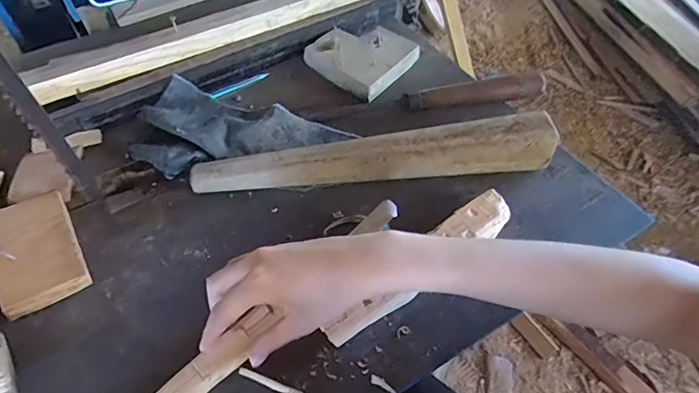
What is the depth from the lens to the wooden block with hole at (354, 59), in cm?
61.4
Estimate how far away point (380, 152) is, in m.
0.462
